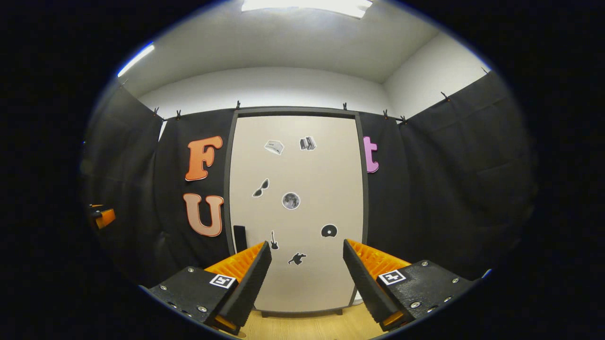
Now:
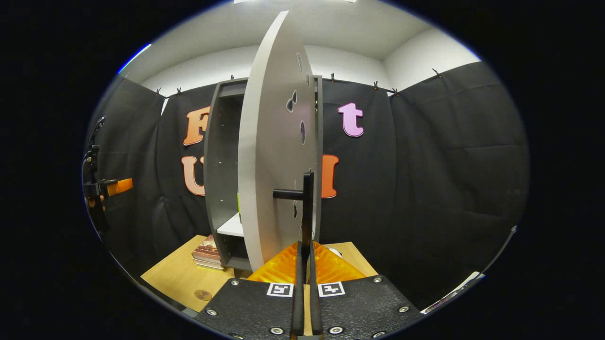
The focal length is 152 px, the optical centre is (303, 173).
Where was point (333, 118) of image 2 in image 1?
hidden
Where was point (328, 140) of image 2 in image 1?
hidden
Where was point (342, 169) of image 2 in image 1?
hidden
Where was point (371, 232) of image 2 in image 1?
hidden
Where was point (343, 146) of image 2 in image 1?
hidden
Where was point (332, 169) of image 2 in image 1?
hidden
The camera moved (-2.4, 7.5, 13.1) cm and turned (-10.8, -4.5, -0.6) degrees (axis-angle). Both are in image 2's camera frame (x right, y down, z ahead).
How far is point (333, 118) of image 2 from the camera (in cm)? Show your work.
In image 1: hidden, so can't triangulate
Depth by eye: about 89.4 cm
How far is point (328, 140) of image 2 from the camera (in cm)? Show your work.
In image 1: hidden, so can't triangulate
Depth by eye: about 90.6 cm
